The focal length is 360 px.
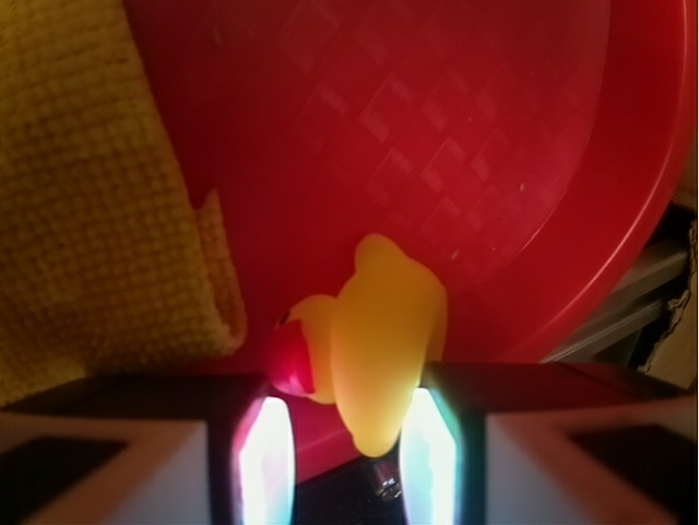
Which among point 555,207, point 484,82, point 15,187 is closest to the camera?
point 15,187

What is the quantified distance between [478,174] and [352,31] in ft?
0.123

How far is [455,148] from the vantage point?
6.8 cm

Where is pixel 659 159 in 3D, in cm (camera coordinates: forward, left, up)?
(7.0, -7.0, 2.3)

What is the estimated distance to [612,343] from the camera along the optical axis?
0.113 metres

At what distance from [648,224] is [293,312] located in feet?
0.267

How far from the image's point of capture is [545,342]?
0.080 metres

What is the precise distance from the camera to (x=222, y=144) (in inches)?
2.04

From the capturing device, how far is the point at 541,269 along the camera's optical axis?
8.4 centimetres

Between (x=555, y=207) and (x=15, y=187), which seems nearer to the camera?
(x=15, y=187)

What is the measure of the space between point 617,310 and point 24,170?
0.478 ft

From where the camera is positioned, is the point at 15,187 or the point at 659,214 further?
the point at 659,214

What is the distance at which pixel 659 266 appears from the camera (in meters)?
0.105

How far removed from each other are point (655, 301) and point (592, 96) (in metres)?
0.084

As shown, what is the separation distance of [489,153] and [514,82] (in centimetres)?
1.4

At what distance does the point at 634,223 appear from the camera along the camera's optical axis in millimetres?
75

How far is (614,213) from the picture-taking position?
0.254 ft

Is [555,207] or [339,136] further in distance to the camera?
[555,207]

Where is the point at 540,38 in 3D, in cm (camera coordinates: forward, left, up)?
(6.3, -3.9, 4.3)

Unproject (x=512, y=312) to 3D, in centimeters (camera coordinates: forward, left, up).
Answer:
(8.2, -4.2, -1.0)

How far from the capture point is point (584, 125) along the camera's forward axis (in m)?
0.076

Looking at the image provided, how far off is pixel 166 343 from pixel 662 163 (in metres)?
0.103

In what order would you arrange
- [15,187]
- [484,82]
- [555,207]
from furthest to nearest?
1. [555,207]
2. [484,82]
3. [15,187]
